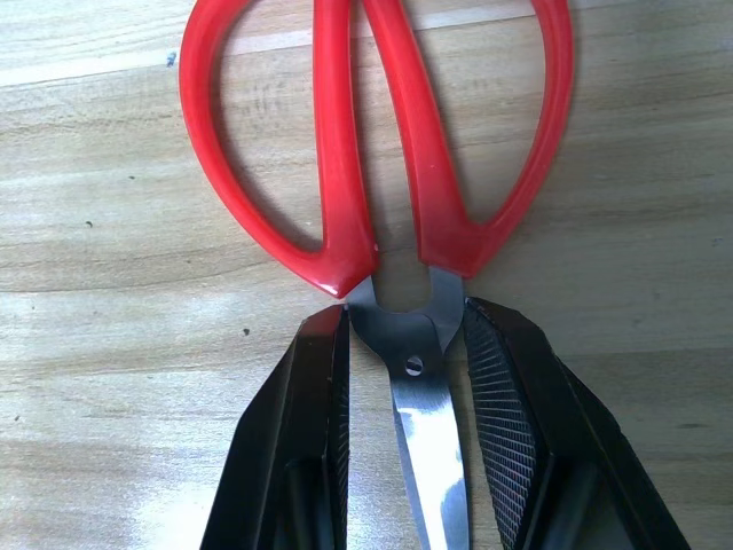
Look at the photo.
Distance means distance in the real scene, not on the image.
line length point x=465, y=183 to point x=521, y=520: 7 cm
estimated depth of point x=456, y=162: 11 cm
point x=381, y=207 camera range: 11 cm
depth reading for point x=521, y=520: 7 cm
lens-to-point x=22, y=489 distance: 12 cm
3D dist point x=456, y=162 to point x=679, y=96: 5 cm
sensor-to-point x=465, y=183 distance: 11 cm
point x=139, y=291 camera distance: 12 cm
